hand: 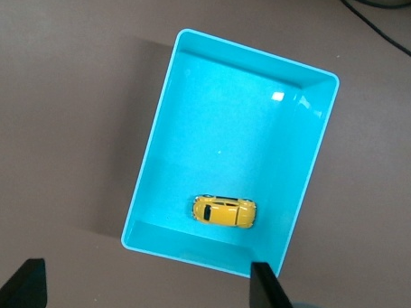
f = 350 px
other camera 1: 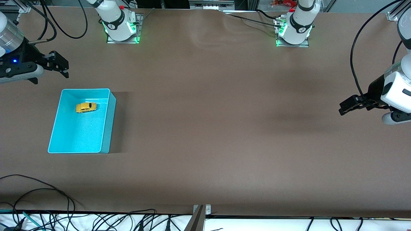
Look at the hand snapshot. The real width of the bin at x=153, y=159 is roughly 256 millimeters.
